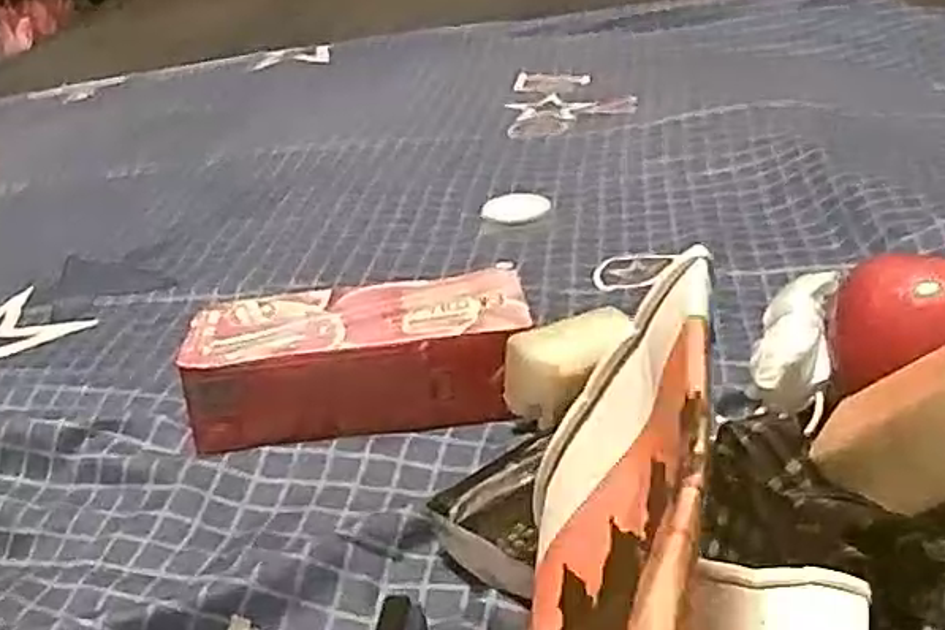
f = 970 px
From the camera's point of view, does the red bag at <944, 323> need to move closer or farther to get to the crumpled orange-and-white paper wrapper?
closer

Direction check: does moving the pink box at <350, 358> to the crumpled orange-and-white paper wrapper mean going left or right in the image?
right

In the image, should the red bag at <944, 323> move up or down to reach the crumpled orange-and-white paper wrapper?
down

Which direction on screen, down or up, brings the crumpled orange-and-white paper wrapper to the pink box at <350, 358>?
up

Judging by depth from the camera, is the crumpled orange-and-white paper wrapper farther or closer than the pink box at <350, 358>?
closer

